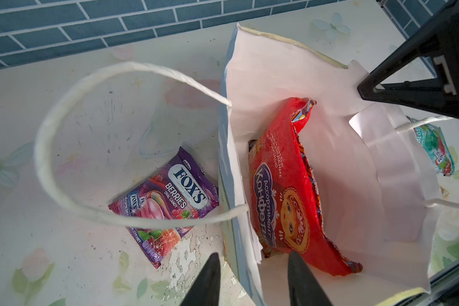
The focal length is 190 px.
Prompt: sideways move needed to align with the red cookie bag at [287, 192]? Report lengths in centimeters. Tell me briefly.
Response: About 4.0 cm to the right.

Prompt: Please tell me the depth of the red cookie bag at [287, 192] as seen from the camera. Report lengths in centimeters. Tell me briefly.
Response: Looks like 23.6 cm.

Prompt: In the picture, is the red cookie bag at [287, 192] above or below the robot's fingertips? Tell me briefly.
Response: In the picture, the red cookie bag at [287, 192] is above the robot's fingertips.

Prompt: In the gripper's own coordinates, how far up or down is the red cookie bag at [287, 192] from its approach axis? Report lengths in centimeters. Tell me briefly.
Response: It's 6.8 cm down in the gripper's frame.

